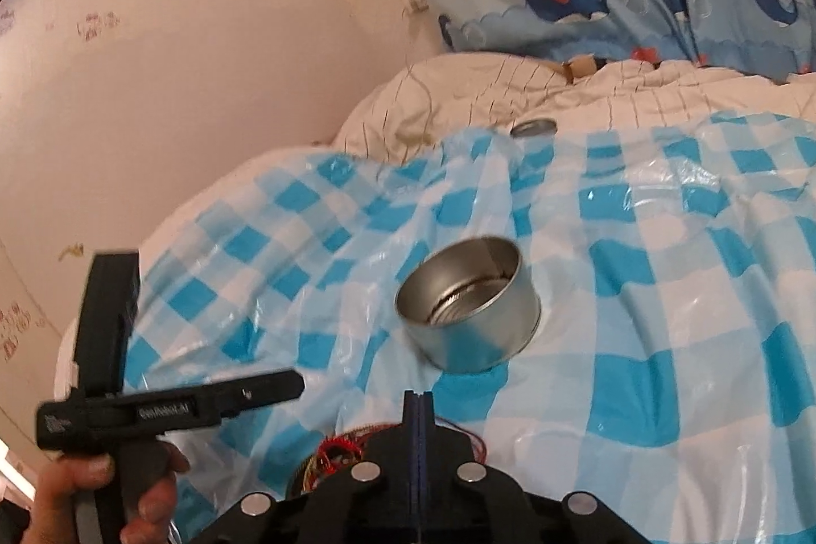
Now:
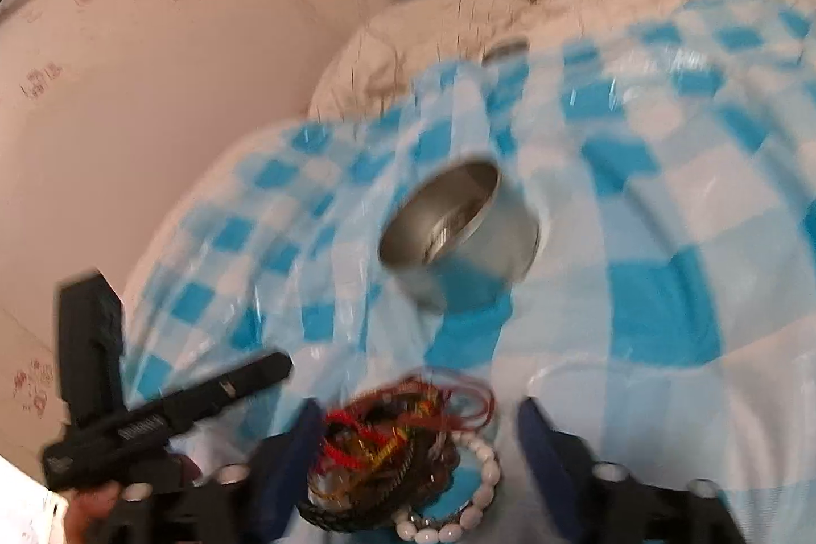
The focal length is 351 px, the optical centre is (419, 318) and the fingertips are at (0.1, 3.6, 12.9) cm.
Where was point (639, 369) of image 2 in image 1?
[609, 443]
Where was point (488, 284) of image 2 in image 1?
[488, 352]
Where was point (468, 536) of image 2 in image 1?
out of view
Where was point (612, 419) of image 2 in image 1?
[581, 479]
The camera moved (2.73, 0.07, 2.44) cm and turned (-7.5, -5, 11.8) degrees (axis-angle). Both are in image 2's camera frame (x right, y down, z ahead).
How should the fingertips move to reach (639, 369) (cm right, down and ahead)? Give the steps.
In image 1: (609, 443)
Lens distortion: too large to triangulate
Depth ≈ 12.4 cm
Right of the camera ≈ 9.2 cm
Down from the camera ≈ 2.1 cm
From the fingertips = (right, down, depth) - fingertips = (9.2, 2.1, 12.4) - (0.1, 3.6, 12.9) = (9.1, -1.5, -0.5) cm
Between the fingers? no
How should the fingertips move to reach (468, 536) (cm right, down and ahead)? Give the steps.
In image 1: out of view, so can't triangulate
Depth ≈ 12.1 cm
Right of the camera ≈ 2.0 cm
Down from the camera ≈ 8.8 cm
From the fingertips = (right, down, depth) - fingertips = (2.0, 8.8, 12.1) - (0.1, 3.6, 12.9) = (1.9, 5.2, -0.8) cm
Between the fingers? no
